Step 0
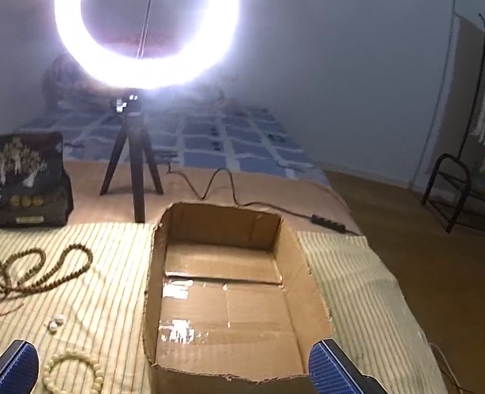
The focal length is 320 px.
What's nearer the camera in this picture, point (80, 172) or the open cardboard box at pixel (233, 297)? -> The open cardboard box at pixel (233, 297)
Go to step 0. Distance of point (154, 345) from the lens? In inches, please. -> 10.8 in
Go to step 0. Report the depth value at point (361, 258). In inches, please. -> 20.4 in
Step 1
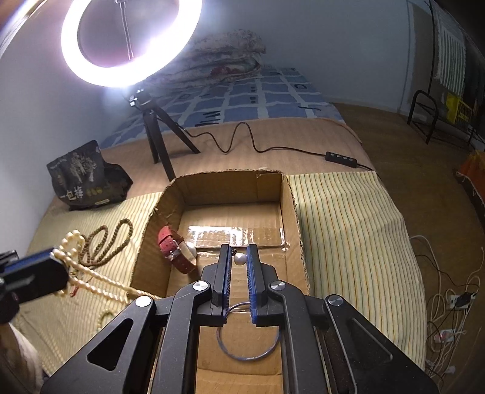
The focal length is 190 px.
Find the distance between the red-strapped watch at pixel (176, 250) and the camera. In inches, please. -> 7.6 in
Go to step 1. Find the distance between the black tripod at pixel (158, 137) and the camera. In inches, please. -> 12.4 in
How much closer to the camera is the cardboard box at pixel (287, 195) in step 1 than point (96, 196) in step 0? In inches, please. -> 12.9 in
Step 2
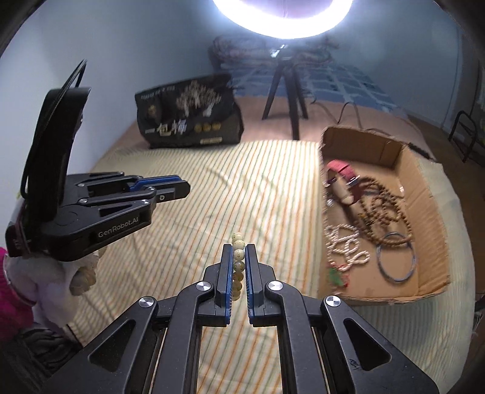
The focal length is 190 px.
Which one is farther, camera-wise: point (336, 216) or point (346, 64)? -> Point (346, 64)
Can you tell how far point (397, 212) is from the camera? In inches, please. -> 8.3 in
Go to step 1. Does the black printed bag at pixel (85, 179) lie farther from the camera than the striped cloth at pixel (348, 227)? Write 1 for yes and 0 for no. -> 1
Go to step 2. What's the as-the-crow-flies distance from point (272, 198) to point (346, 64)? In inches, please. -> 61.9 in
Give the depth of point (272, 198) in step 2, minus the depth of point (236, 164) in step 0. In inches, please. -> -22.3 in
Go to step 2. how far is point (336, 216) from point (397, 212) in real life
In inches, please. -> 4.4 in
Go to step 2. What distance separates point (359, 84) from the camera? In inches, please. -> 26.1 in
